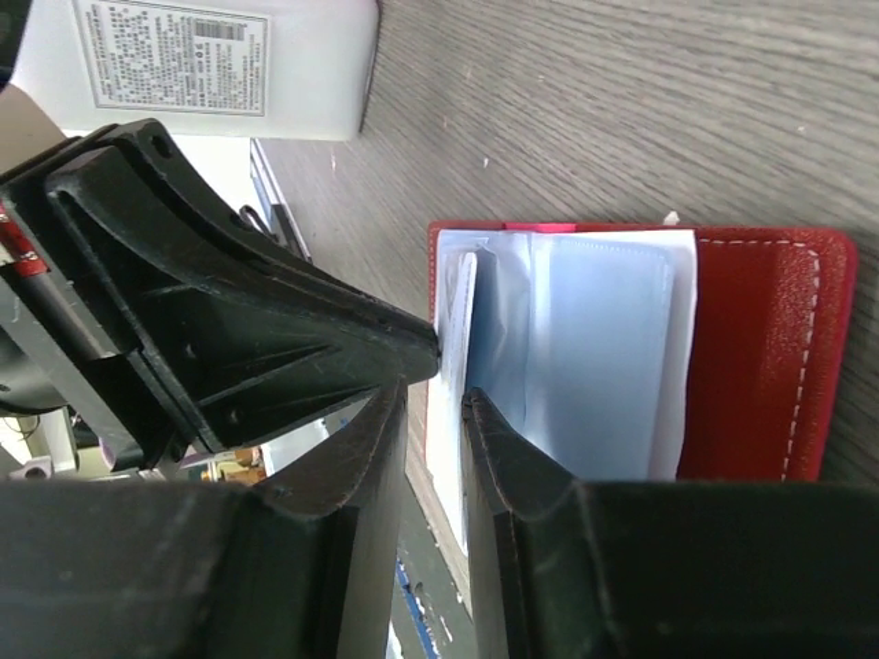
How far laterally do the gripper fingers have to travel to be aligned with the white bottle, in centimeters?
Left: 10.0 centimeters

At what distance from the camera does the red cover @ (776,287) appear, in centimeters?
8.8 centimeters

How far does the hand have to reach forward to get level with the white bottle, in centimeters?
15.8 centimeters

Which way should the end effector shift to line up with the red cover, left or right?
Right

